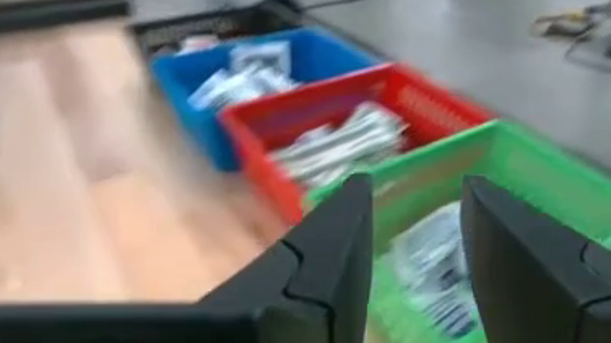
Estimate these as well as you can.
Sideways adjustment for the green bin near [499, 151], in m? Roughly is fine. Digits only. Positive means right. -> 0.08
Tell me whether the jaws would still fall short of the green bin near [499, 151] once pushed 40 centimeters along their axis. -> No
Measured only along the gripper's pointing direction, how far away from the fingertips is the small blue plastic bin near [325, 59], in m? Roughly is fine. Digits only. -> 0.37
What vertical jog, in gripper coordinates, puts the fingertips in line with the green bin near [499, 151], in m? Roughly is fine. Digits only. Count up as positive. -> -0.09
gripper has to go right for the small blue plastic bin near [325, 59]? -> No
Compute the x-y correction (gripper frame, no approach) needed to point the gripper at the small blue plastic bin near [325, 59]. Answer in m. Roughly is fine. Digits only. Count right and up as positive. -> -0.05, -0.07
